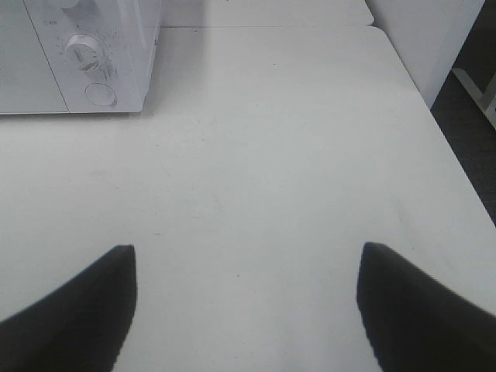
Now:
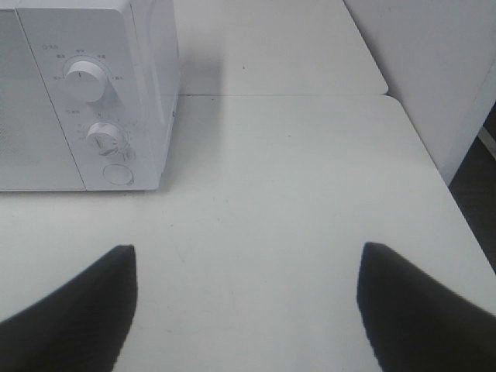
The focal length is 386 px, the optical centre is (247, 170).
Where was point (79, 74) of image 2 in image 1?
out of view
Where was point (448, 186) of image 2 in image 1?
[430, 109]
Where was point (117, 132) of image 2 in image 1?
[96, 45]
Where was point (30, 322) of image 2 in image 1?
on the gripper
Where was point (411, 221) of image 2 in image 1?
[392, 138]
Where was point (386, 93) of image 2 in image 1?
[372, 24]
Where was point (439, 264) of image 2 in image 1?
[417, 175]
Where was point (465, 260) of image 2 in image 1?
[442, 170]
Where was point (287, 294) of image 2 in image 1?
[270, 203]
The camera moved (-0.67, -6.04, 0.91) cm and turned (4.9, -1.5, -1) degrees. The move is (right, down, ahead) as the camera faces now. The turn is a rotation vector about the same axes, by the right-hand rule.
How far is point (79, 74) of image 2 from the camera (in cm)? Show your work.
Same point in image 1: out of view, so can't triangulate
Estimated depth: about 37.2 cm
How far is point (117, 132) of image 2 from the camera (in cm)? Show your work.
Same point in image 1: (96, 45)
Lens distortion: small
With the camera's turn undone = (96, 45) rotated by (-4.9, 1.5, 1) degrees = (113, 79)
Shift in y = 79 - 132 = -53 px
Pixels from centre = 79 - 170 = -91 px
Depth = (focal length * move down - pixels from centre * move ahead) / shift = (386 * (-6.04) - (-91) * 0.91) / (-53) = (-2331.44 - (-82.81)) / (-53) = -2248.63 / (-53) = 42.4 cm
